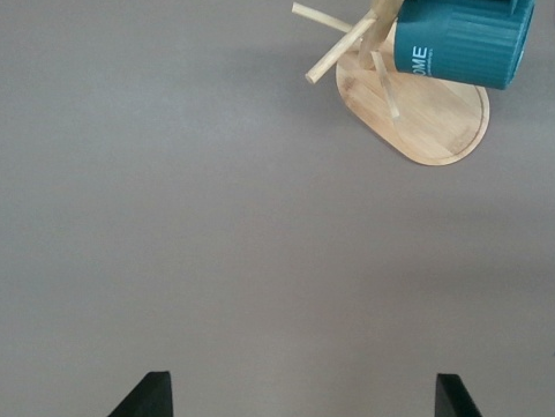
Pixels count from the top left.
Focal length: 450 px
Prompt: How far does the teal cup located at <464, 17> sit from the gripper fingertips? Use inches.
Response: 12.2in

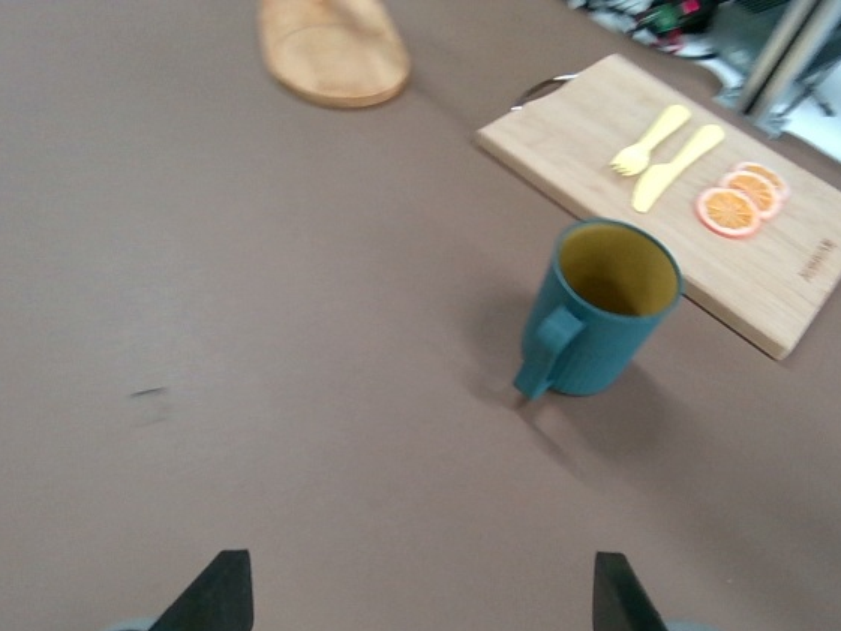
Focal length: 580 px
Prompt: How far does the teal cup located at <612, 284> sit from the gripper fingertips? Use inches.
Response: 11.3in

